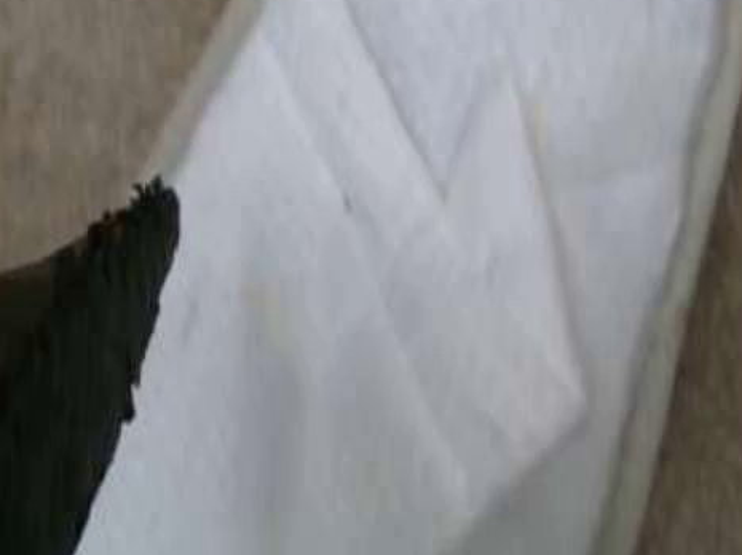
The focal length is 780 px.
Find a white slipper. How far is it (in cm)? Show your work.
Position in the image: (441, 152)
Edge pixels: (164, 142), (682, 306)
Size in pixels = sqrt((682 - 164)^2 + (306 - 142)^2) = 543 px
True size: about 11.0 cm
Distance = focal length * true size / size in pixels = 780 * 11.0 / 543 = 15.8 cm
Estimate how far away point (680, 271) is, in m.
0.15
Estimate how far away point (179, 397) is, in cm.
16.1
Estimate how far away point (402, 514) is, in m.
0.15
